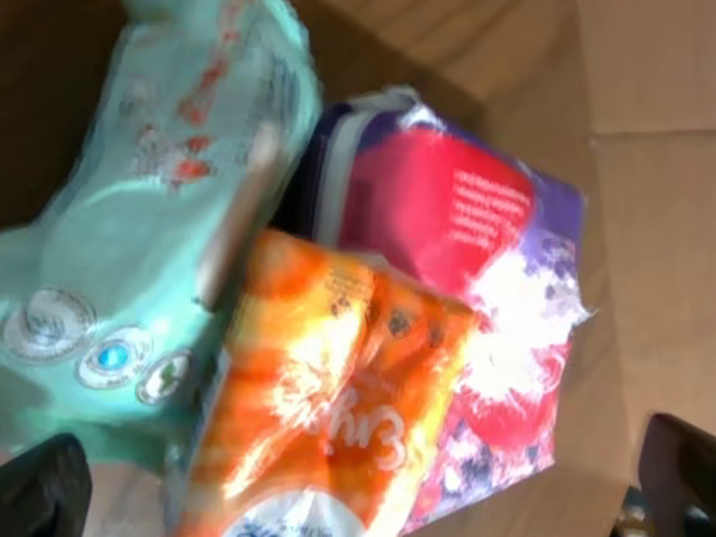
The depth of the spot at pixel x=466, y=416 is 17cm.
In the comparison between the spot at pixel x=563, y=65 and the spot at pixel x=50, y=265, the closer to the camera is the spot at pixel x=50, y=265.
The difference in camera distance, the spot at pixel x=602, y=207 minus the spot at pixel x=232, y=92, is 30cm.
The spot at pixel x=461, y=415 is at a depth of 17cm.
